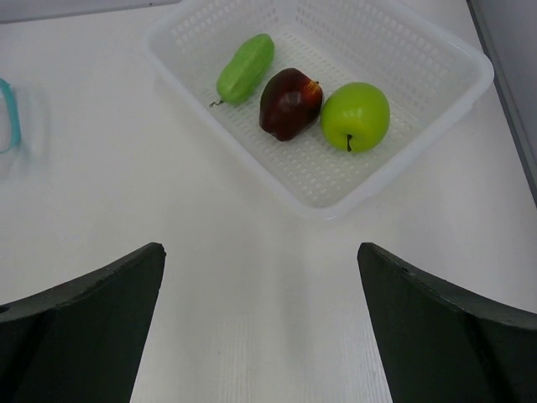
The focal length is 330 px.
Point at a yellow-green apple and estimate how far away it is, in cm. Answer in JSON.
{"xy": [354, 116], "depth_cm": 36.3}
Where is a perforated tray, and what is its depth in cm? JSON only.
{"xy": [377, 50], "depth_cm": 42.9}
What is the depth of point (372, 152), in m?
0.42
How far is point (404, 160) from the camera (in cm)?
30.4
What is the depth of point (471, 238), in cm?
37.1
